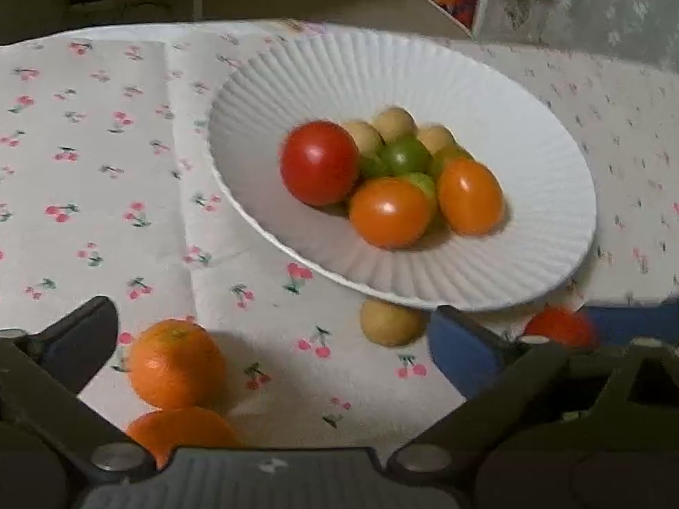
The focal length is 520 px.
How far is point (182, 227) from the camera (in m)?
0.259
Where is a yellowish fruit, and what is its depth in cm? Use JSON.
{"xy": [386, 325], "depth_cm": 20.9}
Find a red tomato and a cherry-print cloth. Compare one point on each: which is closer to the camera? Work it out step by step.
Red tomato: at (316, 152), depth: about 22.4 cm
Cherry-print cloth: at (46, 174), depth: about 27.6 cm
Depths: 22.4 < 27.6
Closer to the camera: red tomato
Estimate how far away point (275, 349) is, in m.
0.215
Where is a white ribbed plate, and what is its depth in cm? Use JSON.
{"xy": [340, 76], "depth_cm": 31.9}
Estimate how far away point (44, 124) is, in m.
0.306
